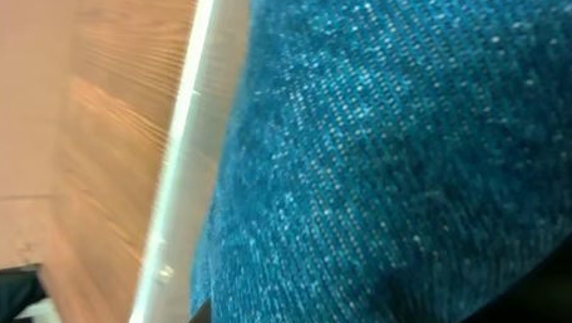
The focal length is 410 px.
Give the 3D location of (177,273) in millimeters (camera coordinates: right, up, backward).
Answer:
(-61, -63, -228)

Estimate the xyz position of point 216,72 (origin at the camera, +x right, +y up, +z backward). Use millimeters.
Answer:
(-35, 44, -203)

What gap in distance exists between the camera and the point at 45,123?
78.4cm

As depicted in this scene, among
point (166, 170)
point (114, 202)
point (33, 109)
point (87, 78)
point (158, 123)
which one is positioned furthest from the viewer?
point (33, 109)

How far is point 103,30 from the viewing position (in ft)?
2.143

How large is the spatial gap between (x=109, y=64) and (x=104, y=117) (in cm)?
8.1

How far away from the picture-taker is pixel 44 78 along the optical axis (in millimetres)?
760

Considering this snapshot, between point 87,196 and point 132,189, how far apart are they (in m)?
0.170

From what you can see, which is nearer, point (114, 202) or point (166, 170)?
point (166, 170)

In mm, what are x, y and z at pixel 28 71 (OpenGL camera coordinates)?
(-471, 165, -739)

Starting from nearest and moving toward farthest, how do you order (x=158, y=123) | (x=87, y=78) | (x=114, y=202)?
(x=158, y=123) → (x=114, y=202) → (x=87, y=78)

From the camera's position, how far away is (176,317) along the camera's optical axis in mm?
236

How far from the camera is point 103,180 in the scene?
2.028ft

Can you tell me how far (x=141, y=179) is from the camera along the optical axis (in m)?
0.526

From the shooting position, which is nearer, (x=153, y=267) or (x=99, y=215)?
(x=153, y=267)

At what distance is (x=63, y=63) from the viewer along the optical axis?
0.772m

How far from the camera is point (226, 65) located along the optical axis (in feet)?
0.672

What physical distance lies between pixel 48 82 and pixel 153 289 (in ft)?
2.288

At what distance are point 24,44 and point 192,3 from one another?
1.465 feet

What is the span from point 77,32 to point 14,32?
0.099 metres

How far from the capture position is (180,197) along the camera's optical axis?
215 mm

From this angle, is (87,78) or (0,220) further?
(0,220)

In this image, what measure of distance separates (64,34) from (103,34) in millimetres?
163
